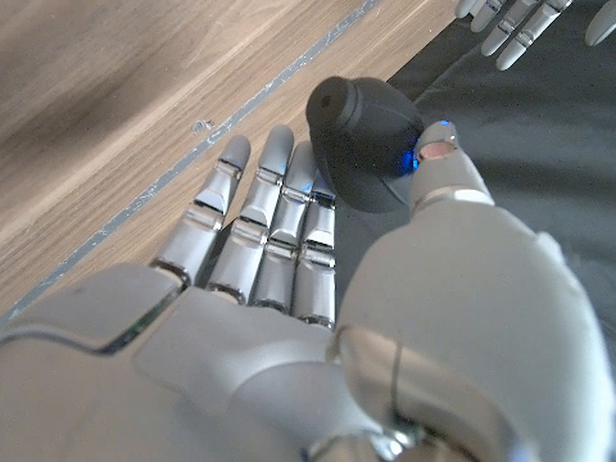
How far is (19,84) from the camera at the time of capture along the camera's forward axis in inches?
5.86

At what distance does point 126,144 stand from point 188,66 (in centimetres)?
7.7

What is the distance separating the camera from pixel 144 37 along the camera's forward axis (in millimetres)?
182

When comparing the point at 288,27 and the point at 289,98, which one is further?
the point at 289,98

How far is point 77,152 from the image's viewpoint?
0.202 metres

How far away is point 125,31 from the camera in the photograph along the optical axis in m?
0.170

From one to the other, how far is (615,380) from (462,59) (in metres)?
0.681

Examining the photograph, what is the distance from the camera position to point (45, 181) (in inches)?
7.84

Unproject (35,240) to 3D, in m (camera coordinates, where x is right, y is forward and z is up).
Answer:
(-0.228, 0.229, -0.008)

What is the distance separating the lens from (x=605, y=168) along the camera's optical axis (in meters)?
0.619

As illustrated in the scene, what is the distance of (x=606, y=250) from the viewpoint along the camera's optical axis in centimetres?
60.5

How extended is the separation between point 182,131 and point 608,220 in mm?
811

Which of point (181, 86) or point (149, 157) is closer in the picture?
point (181, 86)

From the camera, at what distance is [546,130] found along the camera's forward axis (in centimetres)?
63.3

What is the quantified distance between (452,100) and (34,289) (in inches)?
29.99

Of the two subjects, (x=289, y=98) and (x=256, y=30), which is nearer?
(x=256, y=30)

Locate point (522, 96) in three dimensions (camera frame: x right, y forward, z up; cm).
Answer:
(46.4, 64.7, 26.7)

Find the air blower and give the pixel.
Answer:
(362,143)
